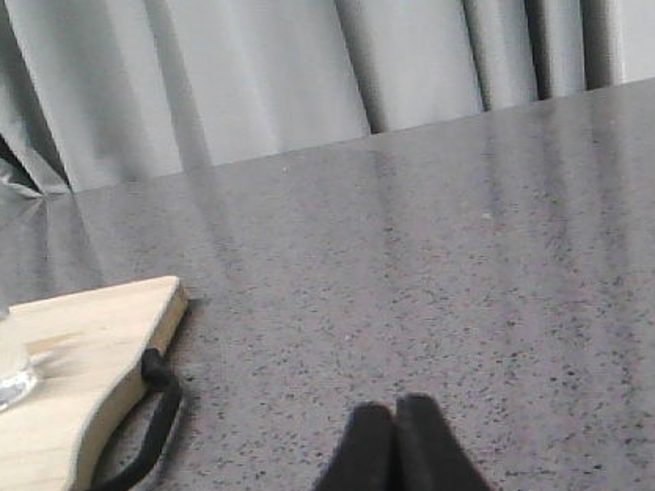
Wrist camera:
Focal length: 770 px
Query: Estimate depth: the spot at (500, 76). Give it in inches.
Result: 28.0 in.
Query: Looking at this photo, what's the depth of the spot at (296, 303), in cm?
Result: 41.0 cm.
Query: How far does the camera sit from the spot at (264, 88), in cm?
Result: 71.7 cm.
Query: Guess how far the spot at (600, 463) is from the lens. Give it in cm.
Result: 24.1 cm.
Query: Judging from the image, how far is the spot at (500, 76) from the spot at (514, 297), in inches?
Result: 15.9 in.
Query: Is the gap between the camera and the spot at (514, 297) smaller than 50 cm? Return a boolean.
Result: True
